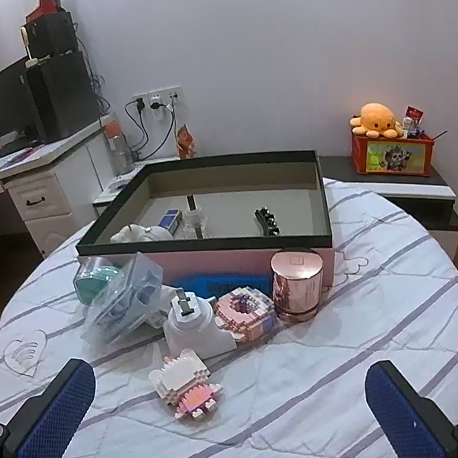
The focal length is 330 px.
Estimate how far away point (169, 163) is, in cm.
50.7
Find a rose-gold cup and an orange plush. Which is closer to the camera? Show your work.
Rose-gold cup: pixel (296, 270), depth ≈ 26.7 cm
Orange plush: pixel (375, 121), depth ≈ 103.8 cm
Depths: 26.7 < 103.8
Closer to the camera: rose-gold cup
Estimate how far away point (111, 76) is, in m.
1.27
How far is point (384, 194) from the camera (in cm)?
104.8
